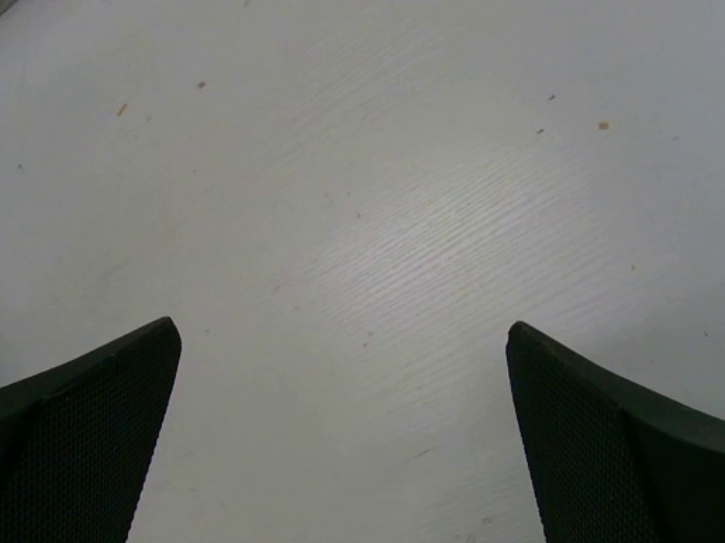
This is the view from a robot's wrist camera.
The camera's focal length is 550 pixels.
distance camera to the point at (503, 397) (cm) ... 32.4
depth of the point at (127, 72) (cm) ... 47.2
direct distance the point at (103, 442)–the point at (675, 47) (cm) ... 34.9
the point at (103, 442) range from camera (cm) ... 11.0
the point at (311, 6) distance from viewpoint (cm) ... 41.0
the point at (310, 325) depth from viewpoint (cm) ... 37.7
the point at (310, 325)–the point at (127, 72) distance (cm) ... 28.3
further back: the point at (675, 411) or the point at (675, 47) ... point at (675, 47)
